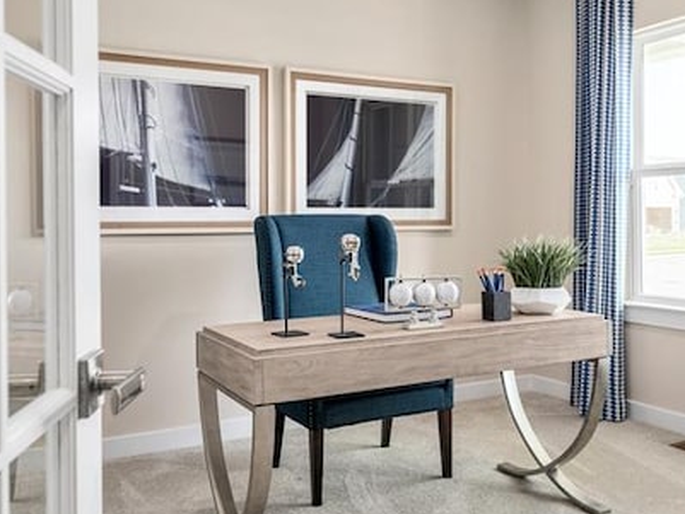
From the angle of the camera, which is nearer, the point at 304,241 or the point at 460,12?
the point at 304,241

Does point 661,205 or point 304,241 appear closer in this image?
point 304,241

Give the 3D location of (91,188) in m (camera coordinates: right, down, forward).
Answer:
(-0.33, -0.09, 0.93)

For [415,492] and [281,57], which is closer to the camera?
[415,492]

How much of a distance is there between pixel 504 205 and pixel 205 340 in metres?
2.59

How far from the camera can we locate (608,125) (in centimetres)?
359

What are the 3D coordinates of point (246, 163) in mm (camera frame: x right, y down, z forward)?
(-494, -493, 3603)

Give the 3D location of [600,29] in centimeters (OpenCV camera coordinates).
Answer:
(141, -125, 360)

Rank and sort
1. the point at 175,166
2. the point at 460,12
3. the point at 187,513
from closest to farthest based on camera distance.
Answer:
1. the point at 187,513
2. the point at 175,166
3. the point at 460,12

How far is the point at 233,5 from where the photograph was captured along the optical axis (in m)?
3.55

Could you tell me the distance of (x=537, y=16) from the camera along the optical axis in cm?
424

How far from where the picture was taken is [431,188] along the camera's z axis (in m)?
4.10

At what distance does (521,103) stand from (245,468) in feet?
9.11

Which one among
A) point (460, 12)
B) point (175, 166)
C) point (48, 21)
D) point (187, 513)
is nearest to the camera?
point (48, 21)

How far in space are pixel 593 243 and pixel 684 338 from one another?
0.68 metres

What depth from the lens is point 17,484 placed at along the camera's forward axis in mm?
713

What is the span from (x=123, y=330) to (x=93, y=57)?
2.67m

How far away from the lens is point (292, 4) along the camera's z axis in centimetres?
368

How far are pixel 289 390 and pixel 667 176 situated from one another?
2.55 meters

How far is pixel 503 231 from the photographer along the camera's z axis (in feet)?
14.4

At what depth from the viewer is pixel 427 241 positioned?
4128 mm

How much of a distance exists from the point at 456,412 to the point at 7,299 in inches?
138

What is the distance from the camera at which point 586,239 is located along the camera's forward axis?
375 centimetres
